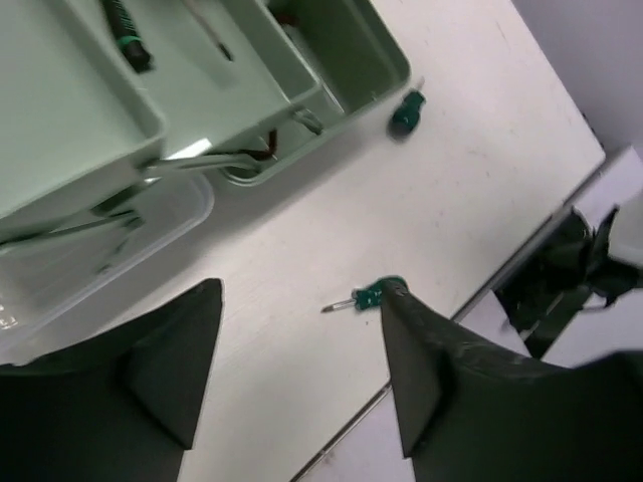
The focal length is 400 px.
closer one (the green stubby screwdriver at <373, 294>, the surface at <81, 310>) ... The surface at <81, 310>.
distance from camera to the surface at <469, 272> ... 19.7 inches.
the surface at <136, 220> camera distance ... 9.5 inches.
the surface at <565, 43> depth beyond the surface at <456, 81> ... 3.3 inches.
